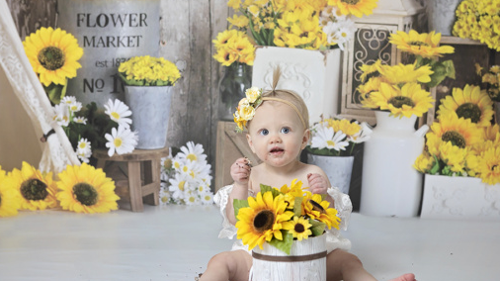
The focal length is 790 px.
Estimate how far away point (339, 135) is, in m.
3.555
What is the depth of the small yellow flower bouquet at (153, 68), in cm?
348.8
